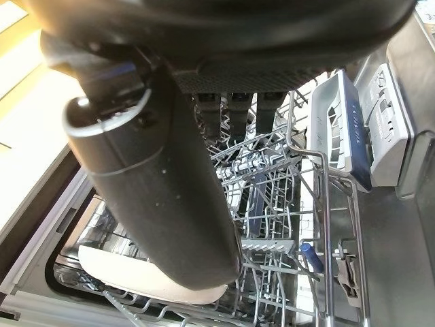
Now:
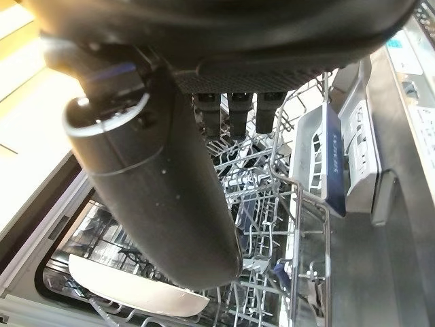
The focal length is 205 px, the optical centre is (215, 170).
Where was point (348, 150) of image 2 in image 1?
[368, 121]
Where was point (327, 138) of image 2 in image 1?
[346, 108]
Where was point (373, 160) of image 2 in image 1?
[402, 125]
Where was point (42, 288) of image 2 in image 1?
[53, 282]
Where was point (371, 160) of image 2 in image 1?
[400, 125]
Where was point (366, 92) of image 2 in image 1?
[387, 56]
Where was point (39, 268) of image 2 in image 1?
[49, 263]
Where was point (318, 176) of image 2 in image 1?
[337, 151]
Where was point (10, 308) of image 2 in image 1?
[21, 304]
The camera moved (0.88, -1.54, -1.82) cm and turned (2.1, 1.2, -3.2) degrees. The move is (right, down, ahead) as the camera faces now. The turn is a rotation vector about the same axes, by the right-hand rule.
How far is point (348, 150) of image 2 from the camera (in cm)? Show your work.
Same point in image 1: (368, 121)
Lens distortion: small
With the camera's turn undone = (368, 121) rotated by (-2.1, -1.2, 3.2) degrees = (363, 138)
Disparity in x = 363 − 348 = 15 px
Pixels from centre = 363 − 215 = 148 px
Depth = (focal length × move right − pixels from centre × move ahead) / disparity = (205 × 0.88 − 148 × (-1.82)) / 15 = (180.4 − (-269.36)) / 15 = 449.76 / 15 = 30.0 cm
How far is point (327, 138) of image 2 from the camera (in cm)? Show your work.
Same point in image 1: (346, 108)
Lens distortion: small
With the camera's turn undone = (346, 108) rotated by (-2.1, -1.2, 3.2) degrees = (342, 124)
Disparity in x = 342 − 327 = 15 px
Pixels from centre = 342 − 215 = 127 px
Depth = (focal length × move right − pixels from centre × move ahead) / disparity = (205 × 0.88 − 127 × (-1.82)) / 15 = (180.4 − (-231.14)) / 15 = 411.54 / 15 = 27.4 cm
